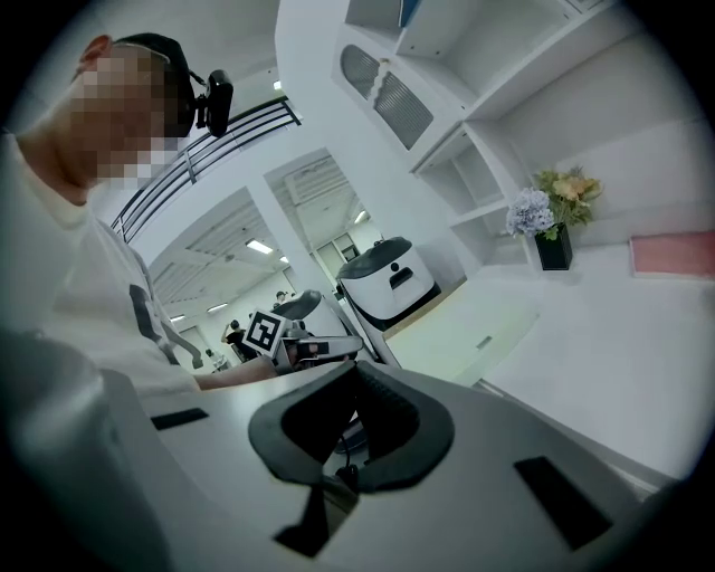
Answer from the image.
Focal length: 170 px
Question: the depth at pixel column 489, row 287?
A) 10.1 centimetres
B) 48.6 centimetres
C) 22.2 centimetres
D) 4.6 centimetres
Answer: B)

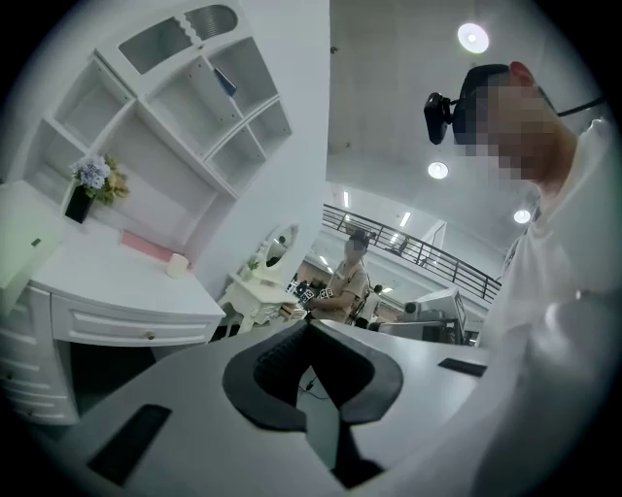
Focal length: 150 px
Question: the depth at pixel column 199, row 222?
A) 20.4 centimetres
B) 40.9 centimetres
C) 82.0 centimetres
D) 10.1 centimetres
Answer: C)

